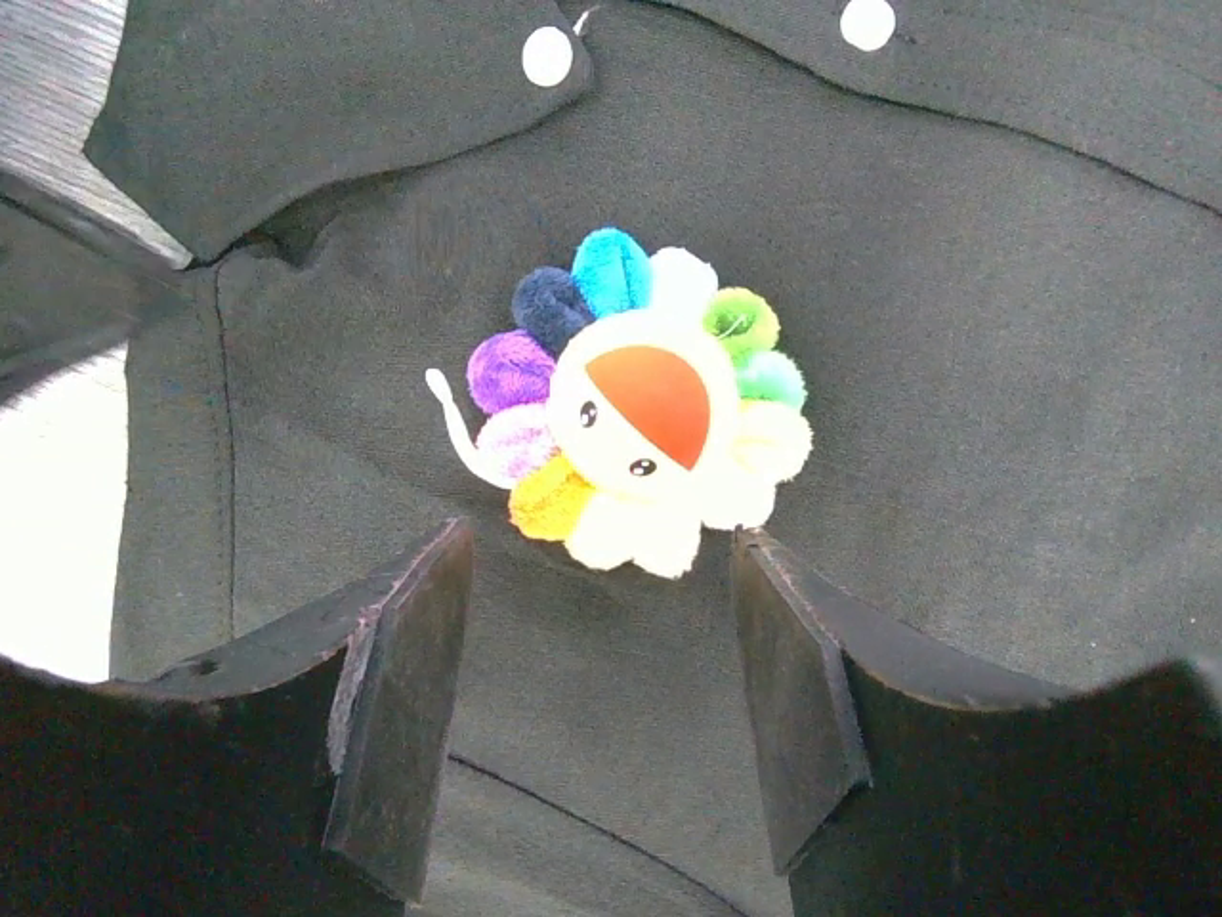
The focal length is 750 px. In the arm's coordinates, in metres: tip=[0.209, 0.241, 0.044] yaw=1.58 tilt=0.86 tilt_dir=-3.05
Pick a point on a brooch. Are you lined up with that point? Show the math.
Brooch: at (650, 409)
Going straight down, the gripper lands at: (603, 543)
Offset right in the image ≈ 0.009 m
Offset up in the image ≈ 0.028 m
Image right, in the arm's axes = (cos(yaw), sin(yaw)) = (cos(1.58), sin(1.58)) = (-0.009, 1.000)
Image up, in the arm's axes = (-sin(yaw), cos(yaw)) = (-1.000, -0.009)
Move = offset right * image right + offset up * image up = 0.009 * (-0.009, 1.000) + 0.028 * (-1.000, -0.009) = (-0.028, 0.009) m
Goal = tip + move = (0.209, 0.241) + (-0.028, 0.009) = (0.181, 0.250) m
Length of the move = sqrt((-0.028)^2 + 0.009^2) = 0.029 m
Lined up (within 0.02 m)? 0.029 >= 0.02, so no
